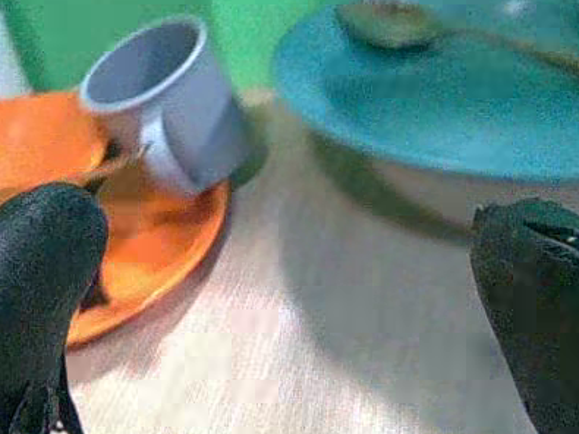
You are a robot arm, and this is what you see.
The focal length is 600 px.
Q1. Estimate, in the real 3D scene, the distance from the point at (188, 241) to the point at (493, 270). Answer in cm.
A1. 22.8 centimeters

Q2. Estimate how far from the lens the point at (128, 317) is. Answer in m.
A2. 0.261 meters

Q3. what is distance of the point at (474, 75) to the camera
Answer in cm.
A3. 30.6 centimeters

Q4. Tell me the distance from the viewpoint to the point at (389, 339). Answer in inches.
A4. 10.0 inches

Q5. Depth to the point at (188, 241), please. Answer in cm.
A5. 30.8 centimeters

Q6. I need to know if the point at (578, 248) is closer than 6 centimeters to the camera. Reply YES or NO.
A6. NO

